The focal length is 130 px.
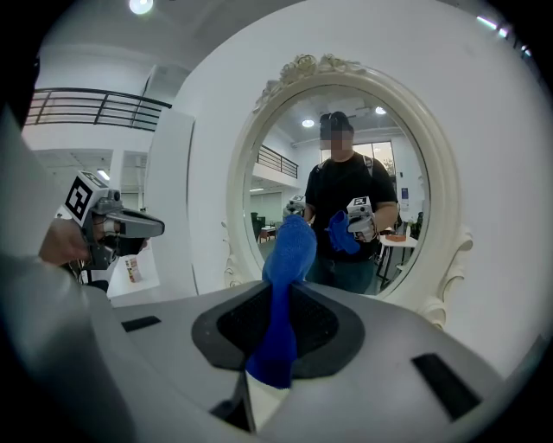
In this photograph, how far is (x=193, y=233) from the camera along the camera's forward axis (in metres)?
0.749

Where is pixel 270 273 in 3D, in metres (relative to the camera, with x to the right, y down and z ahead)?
(-0.008, 0.046, 0.104)

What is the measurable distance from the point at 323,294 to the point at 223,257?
1.800ft

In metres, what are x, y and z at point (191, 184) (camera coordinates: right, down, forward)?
(-0.569, -0.221, 0.741)

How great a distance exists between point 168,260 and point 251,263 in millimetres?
707

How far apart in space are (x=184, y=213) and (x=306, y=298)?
95.3 cm

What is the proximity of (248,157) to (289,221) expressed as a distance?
13.14 inches

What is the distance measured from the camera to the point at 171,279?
2.223 feet

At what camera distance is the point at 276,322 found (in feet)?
0.308

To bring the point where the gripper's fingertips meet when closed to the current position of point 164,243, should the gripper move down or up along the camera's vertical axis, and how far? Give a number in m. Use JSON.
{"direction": "down", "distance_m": 0.103}

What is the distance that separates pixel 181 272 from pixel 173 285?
111 millimetres

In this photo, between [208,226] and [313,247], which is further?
[208,226]

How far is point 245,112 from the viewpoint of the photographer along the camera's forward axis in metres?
0.385

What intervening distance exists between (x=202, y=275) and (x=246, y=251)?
0.572 m

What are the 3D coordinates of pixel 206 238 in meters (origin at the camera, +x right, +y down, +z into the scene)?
(-0.375, 0.102, 0.625)

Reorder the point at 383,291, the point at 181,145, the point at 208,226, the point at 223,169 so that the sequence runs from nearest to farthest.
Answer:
the point at 383,291
the point at 223,169
the point at 208,226
the point at 181,145

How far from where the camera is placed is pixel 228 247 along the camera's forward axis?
0.430 m

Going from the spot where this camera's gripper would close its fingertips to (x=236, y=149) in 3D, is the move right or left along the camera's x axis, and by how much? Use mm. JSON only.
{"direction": "left", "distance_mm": 125}

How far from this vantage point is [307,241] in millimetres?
116

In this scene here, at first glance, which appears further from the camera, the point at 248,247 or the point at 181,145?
the point at 181,145

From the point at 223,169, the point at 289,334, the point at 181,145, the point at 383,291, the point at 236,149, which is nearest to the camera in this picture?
the point at 289,334

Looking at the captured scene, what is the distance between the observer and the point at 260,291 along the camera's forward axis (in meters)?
0.085

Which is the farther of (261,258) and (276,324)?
(261,258)

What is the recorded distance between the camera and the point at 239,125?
0.409 meters

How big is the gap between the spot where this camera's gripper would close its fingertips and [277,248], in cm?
2.8

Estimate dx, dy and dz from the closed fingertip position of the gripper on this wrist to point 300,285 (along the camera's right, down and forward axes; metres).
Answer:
(0.023, -0.001, -0.012)

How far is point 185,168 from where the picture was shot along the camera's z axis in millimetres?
749
